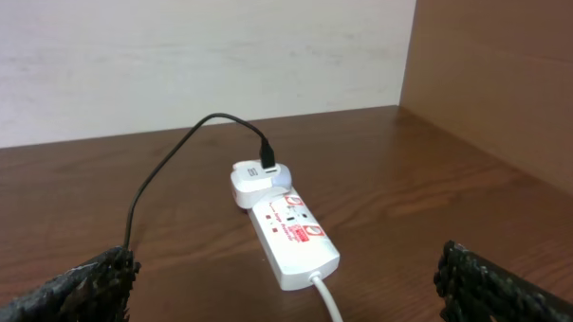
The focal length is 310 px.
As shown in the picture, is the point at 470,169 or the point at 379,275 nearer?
the point at 379,275

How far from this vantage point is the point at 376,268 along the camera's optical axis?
30.9 centimetres

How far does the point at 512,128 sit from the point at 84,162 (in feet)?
2.230

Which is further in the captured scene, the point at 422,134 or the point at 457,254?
the point at 422,134

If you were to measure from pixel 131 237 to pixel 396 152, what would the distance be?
1.377 ft

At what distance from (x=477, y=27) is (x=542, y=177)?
10.28 inches

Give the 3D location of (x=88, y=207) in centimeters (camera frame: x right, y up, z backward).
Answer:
(-25.0, -5.9, -38.0)

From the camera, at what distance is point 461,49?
0.556 metres

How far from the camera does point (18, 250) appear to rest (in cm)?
31.6

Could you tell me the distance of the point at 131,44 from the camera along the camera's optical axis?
1.636 ft

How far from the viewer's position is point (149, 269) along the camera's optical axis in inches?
11.81

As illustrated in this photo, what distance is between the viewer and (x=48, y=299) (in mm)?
63

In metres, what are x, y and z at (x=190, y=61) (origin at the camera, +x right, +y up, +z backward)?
(-0.171, 0.178, -0.543)

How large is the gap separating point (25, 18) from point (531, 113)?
75.8 centimetres

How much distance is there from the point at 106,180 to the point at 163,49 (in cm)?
23.9

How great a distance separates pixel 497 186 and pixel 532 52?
199 millimetres

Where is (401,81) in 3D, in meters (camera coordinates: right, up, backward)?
(0.269, 0.185, -0.726)

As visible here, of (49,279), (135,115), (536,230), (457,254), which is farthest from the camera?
(135,115)

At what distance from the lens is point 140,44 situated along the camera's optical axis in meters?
0.503

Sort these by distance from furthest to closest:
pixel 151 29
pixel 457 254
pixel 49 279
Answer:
1. pixel 151 29
2. pixel 49 279
3. pixel 457 254

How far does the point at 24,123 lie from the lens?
496 millimetres

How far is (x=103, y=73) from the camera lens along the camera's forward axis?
1.650 feet

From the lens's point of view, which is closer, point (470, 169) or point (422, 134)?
point (470, 169)
